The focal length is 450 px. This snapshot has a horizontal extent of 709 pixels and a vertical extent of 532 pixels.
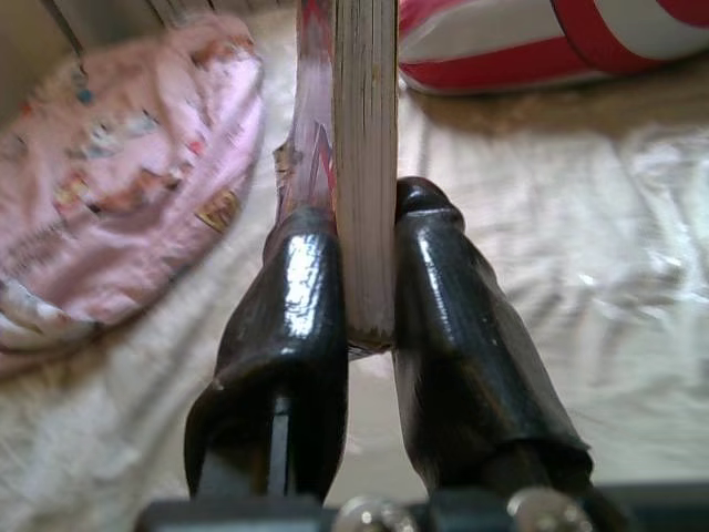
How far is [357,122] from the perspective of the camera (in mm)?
74

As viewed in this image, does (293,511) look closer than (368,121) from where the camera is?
Yes

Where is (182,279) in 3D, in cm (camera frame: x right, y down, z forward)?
(-23.2, 2.2, 61.3)

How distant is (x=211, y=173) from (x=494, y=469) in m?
0.725

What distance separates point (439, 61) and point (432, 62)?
12 mm

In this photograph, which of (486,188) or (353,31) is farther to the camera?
(486,188)

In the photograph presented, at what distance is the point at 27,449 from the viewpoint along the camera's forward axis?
48.5 centimetres

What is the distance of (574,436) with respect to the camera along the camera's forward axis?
68 mm

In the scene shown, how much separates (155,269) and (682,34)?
31.50 inches

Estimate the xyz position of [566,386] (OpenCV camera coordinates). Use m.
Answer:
(0.199, 0.112, 0.405)

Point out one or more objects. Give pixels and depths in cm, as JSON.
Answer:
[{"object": "page block", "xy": [367, 133], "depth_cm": 7.4}]

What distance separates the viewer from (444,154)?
2.239 ft

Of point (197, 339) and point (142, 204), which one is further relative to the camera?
point (142, 204)

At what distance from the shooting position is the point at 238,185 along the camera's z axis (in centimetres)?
70.8

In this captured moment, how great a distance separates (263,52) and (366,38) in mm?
1171

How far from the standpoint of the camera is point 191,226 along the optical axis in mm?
641

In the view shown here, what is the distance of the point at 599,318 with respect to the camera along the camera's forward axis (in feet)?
1.443

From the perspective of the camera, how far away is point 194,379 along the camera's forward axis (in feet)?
1.643
